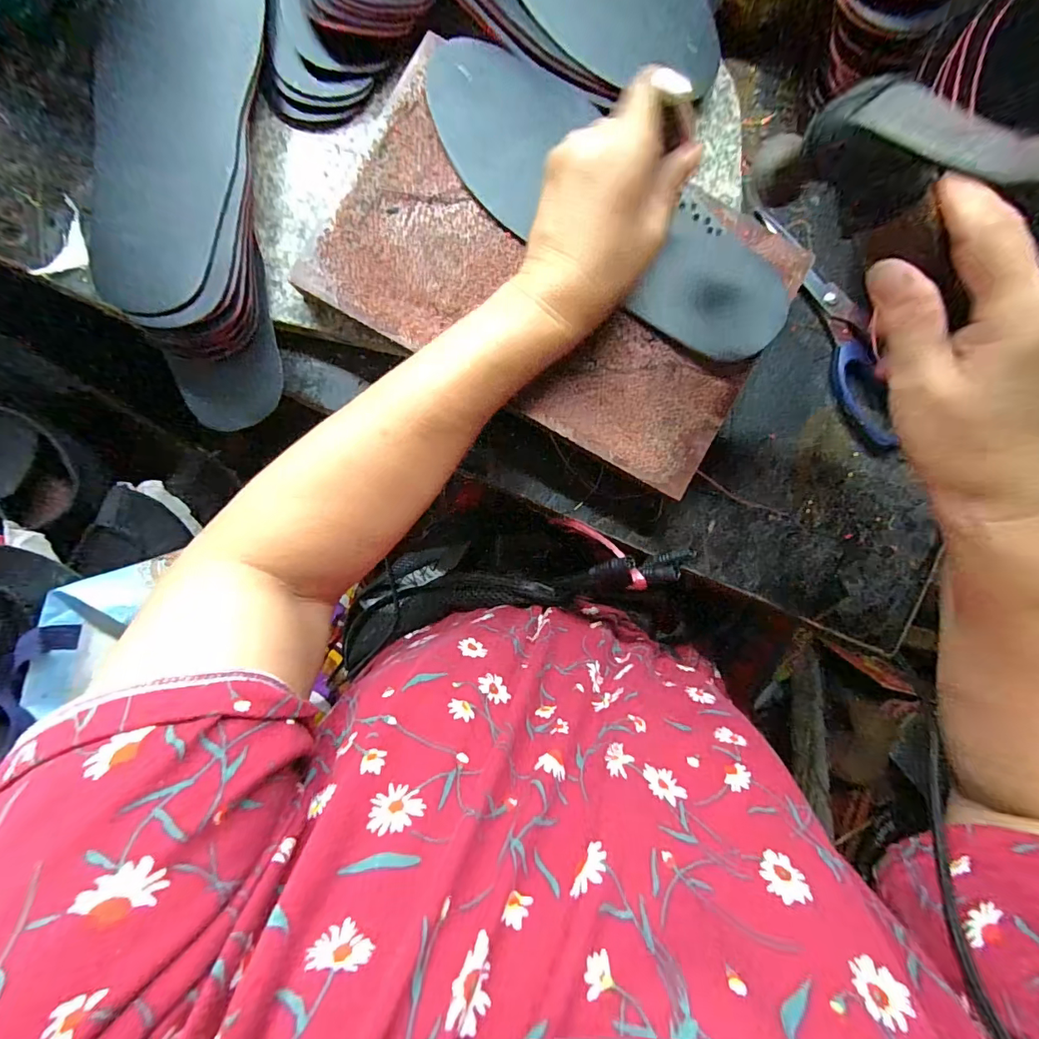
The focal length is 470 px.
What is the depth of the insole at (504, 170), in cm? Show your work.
Edges: (431, 56), (762, 352)
Physical size ≈ 27.1 cm
Apparent size = √((762 - 431)² + (352 - 56)²) = 444 px
Distance = focal length × physical size / apparent size = 470 × 27.1 / 444 = 28.7 cm
